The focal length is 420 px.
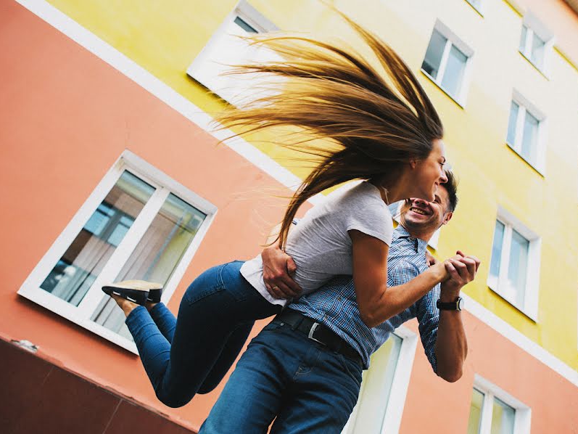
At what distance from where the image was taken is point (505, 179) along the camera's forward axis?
7.04 m

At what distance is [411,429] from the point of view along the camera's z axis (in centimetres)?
445

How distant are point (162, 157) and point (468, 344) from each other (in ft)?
14.2

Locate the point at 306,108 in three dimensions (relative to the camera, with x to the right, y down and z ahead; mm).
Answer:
(71, -442, 1706)

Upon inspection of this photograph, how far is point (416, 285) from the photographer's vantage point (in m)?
1.52

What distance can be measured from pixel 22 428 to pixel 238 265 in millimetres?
2288

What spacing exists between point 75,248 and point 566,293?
731 centimetres

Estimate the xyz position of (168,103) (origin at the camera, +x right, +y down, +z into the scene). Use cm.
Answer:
(-125, -118, 435)

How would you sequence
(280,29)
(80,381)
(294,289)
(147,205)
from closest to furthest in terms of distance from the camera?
(294,289)
(80,381)
(147,205)
(280,29)

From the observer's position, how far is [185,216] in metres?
4.27

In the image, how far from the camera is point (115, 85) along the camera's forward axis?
4.12 m

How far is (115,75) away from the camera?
4151mm

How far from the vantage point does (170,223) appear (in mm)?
4186

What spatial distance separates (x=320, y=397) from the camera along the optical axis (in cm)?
145

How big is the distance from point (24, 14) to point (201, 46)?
171 cm

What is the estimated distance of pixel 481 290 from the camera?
587cm

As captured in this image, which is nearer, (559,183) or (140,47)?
(140,47)

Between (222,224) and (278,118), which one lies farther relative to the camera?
(222,224)

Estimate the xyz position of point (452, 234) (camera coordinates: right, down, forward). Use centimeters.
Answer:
(232, 25, 596)

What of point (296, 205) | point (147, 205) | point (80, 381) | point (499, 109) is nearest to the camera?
point (296, 205)

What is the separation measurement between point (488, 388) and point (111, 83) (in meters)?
5.72

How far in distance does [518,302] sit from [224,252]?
4.97 meters

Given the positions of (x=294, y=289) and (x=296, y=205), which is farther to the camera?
(x=296, y=205)
